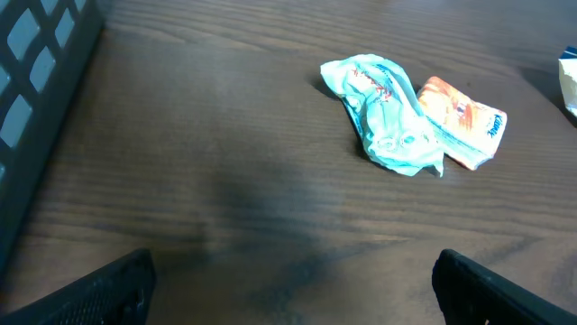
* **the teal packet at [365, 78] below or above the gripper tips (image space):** Above.
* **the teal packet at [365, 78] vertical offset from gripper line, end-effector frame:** Up 3.2 cm.
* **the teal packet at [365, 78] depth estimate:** 22.6 cm.
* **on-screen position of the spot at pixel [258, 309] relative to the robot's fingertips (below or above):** Below.
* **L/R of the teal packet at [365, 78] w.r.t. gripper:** Right.
